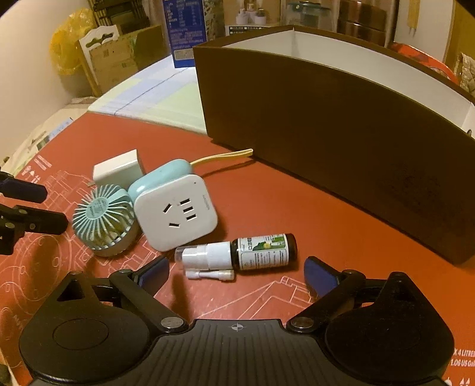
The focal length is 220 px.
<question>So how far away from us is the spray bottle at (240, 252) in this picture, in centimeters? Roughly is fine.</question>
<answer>15 cm</answer>
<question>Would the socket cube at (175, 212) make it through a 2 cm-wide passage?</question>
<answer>Nope</answer>
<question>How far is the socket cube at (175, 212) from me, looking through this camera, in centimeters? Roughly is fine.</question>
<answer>16 cm</answer>
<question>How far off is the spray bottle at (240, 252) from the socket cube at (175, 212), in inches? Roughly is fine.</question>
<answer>2 in</answer>
